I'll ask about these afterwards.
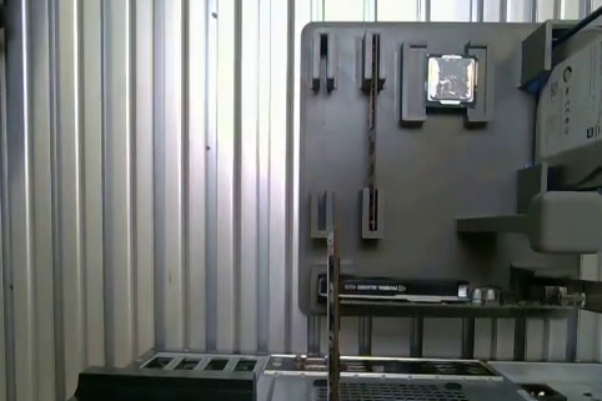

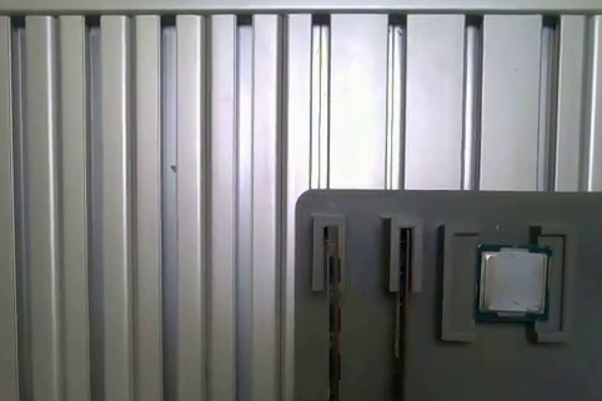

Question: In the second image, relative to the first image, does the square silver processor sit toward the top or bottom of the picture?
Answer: bottom

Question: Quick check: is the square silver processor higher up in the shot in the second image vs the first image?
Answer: no

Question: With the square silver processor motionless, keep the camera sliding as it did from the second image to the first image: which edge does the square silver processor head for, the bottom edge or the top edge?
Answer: the top edge

